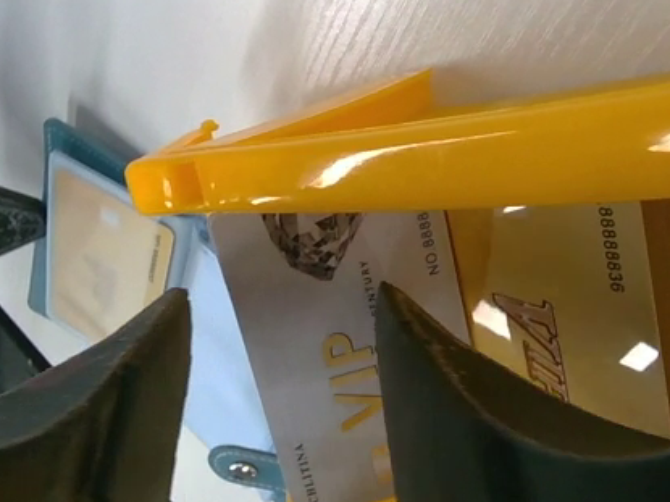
depth of the spot at pixel (628, 66)
[inches]
Roughly 5.0 in.
How far away from the viewer does the spot at pixel (422, 464) sit in inches?
Roughly 4.0 in.
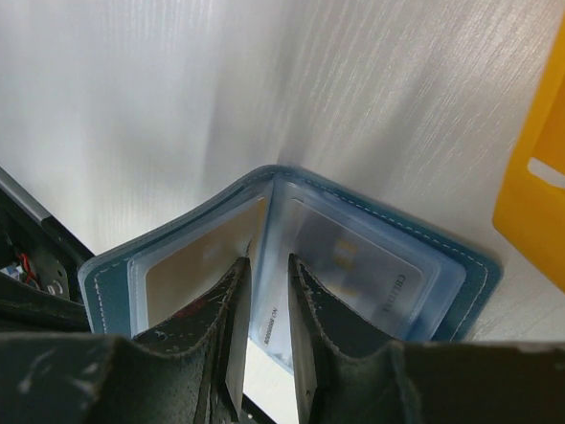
depth of the spot at pixel (106, 168)
[inches]
Roughly 8.6 in.
How far away from the viewer does the spot at pixel (309, 64) sit in inches?
Roughly 4.8 in.
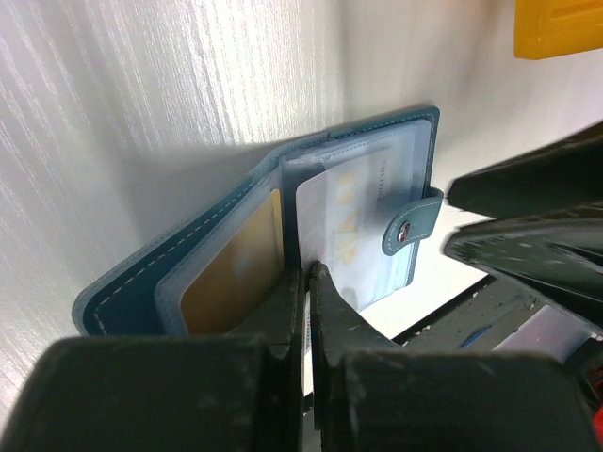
depth of the spot at pixel (218, 150)
[inches]
Roughly 4.5 in.
How far away from the viewer does the spot at pixel (45, 282) sit in inches?
Roughly 4.1 in.
